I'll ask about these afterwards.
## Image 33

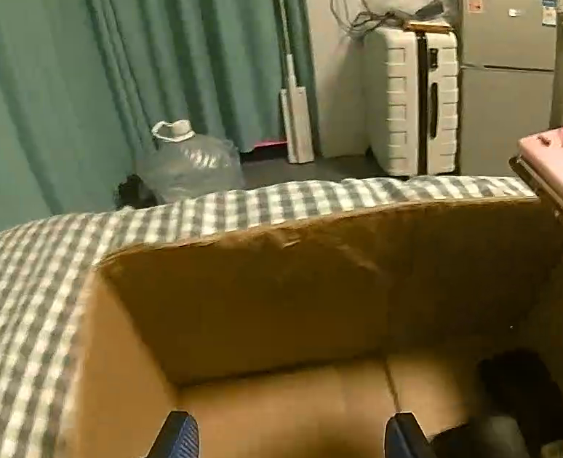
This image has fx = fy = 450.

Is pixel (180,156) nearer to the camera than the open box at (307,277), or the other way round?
the open box at (307,277)

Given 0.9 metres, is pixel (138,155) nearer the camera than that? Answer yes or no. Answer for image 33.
no

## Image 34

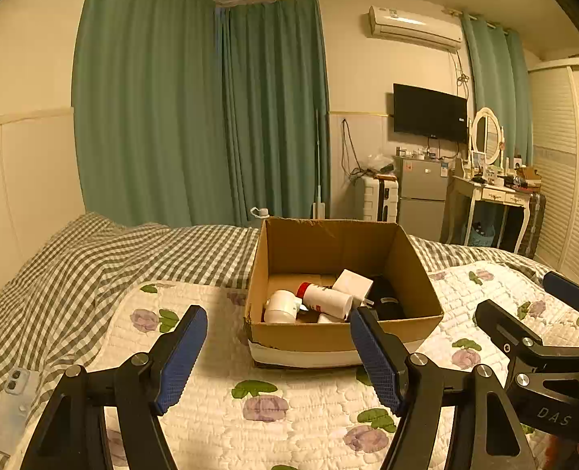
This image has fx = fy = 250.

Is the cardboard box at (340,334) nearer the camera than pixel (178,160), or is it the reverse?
the cardboard box at (340,334)

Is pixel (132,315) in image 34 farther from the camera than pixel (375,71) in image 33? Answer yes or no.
no

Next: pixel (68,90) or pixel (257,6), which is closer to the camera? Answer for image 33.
pixel (68,90)

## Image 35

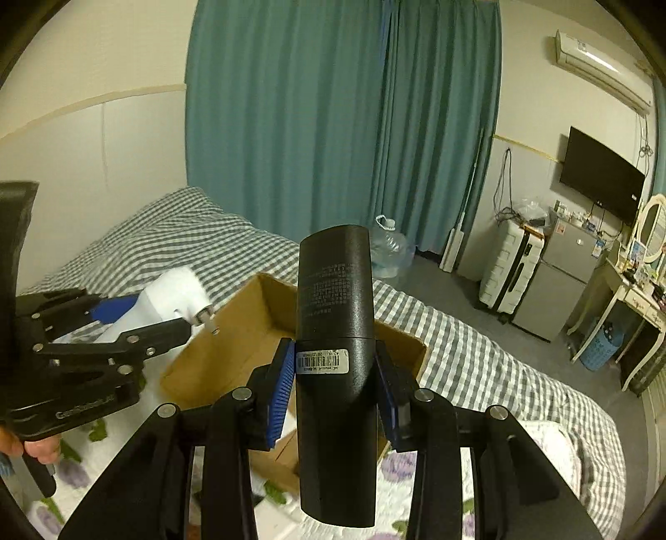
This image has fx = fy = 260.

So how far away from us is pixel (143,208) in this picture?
about 0.69 metres

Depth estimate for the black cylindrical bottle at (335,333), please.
about 0.10 metres

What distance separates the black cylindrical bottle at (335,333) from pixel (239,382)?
about 0.27 metres

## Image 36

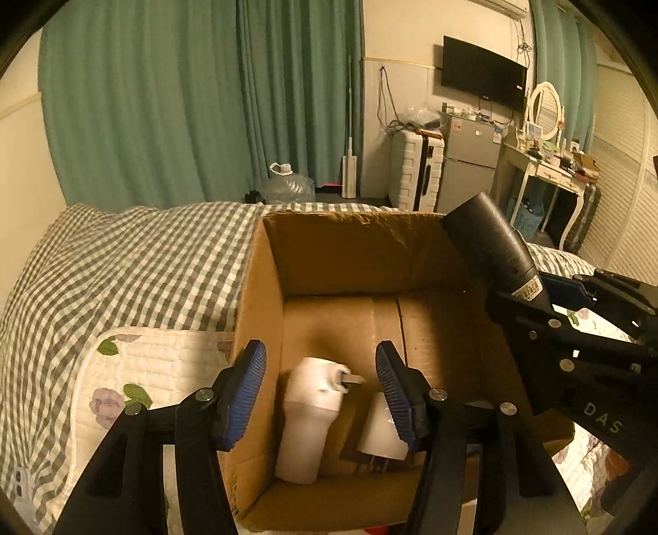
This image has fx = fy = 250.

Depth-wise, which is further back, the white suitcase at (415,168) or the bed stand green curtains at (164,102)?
the white suitcase

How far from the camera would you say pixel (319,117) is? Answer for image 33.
about 1.97 metres

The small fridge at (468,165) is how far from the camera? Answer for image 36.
about 1.30 metres

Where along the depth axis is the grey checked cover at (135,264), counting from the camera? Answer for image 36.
about 0.29 metres

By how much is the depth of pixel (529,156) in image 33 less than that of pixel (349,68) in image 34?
1.62 metres

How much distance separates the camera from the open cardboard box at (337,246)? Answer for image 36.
about 0.19 metres

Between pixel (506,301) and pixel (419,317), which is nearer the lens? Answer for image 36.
pixel (506,301)

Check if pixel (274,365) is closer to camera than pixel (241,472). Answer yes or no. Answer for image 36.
no

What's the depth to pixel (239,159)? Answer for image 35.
about 1.06 metres

